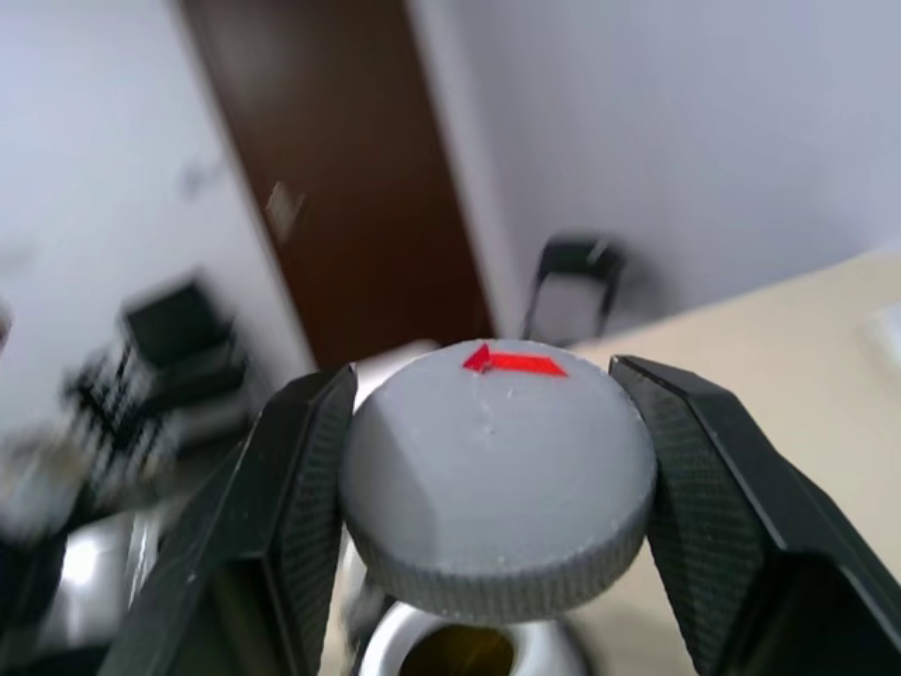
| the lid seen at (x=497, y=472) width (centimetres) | 4.5 |
